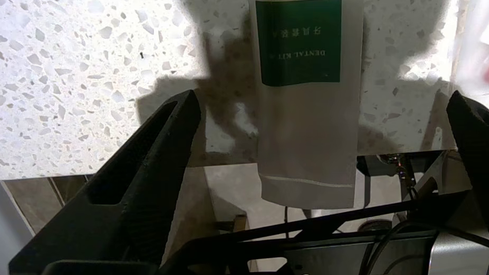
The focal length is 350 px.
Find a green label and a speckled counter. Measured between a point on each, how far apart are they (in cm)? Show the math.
Green label: at (301, 41), depth ≈ 11.3 cm
Speckled counter: at (63, 32), depth ≈ 12.2 cm
Gap across the image ≈ 8.4 cm
Depth gap = 12.2 - 11.3 = 0.9 cm
Straight-line distance = sqrt(gap across the image^2 + depth gap^2) = sqrt(8.4^2 + 0.9^2) = 8.4 cm
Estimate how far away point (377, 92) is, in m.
0.135
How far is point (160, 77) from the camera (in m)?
0.131
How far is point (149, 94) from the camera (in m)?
0.134
